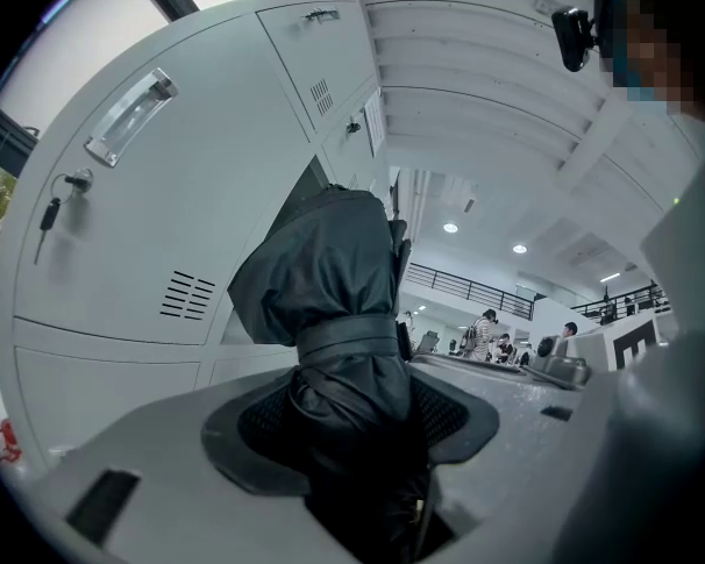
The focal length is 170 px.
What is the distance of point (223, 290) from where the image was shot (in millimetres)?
236

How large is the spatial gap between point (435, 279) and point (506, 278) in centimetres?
289.8

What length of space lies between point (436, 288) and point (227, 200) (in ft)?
23.01

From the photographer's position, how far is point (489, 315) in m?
2.55

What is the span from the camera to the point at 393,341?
100 millimetres

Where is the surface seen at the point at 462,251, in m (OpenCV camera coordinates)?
(4.097, -1.127, 5.909)

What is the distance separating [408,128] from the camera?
1.34 m

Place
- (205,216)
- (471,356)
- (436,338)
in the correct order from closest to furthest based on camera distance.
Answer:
(205,216)
(471,356)
(436,338)

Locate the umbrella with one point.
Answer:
(336, 298)

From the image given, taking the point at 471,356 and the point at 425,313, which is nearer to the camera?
the point at 471,356

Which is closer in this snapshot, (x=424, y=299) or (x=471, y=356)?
(x=471, y=356)

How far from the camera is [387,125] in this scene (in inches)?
54.55

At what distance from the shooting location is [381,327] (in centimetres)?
9.8

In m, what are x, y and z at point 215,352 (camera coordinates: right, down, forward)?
(-0.234, 0.122, 0.243)

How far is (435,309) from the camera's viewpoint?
619.1cm

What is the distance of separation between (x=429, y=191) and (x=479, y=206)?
57.47 inches

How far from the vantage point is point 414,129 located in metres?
1.33

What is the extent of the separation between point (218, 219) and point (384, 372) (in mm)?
263
